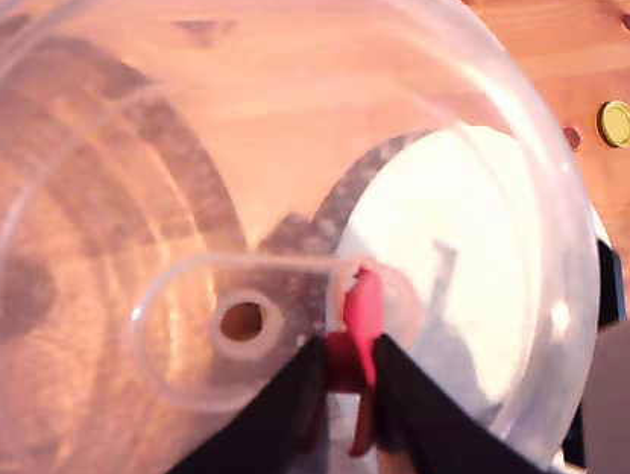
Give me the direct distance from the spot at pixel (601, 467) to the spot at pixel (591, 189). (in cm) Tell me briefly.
From the spot at pixel (601, 467) to the spot at pixel (591, 189) it is 26.9 cm.
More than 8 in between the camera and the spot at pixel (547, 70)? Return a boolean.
true
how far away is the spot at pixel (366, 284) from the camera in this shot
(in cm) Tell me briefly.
The distance between the lens and the spot at pixel (366, 284) is 12.7 cm.
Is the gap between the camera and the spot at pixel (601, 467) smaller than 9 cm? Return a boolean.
false
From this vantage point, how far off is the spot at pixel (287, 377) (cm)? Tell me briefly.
Measured from the camera, the spot at pixel (287, 377) is 11.4 cm away.
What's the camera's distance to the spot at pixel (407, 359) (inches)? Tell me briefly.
The spot at pixel (407, 359) appears at a camera distance of 4.7 in.
